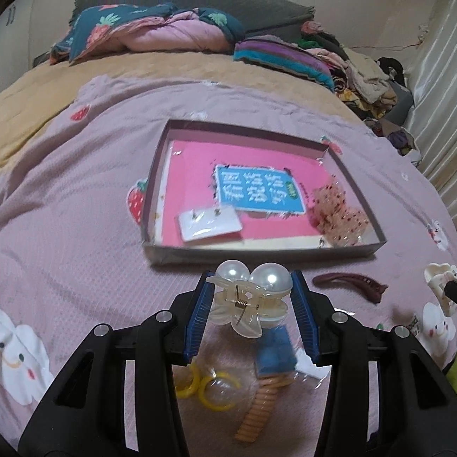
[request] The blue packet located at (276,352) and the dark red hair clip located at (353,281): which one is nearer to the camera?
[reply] Comparing the blue packet located at (276,352) and the dark red hair clip located at (353,281), the smaller distance from the camera belongs to the blue packet.
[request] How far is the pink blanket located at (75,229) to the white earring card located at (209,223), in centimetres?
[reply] Measured point to point, the pink blanket located at (75,229) and the white earring card located at (209,223) are 15.8 cm apart.
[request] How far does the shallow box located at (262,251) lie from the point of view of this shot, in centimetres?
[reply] The shallow box located at (262,251) appears at a camera distance of 20.2 cm.
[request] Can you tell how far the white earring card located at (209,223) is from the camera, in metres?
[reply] In camera coordinates, the white earring card located at (209,223) has a depth of 0.230 m.
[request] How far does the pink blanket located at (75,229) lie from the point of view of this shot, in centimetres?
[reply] The pink blanket located at (75,229) is at a depth of 18.4 cm.
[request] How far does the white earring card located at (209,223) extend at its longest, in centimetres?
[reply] End to end, the white earring card located at (209,223) spans about 6.6 cm.
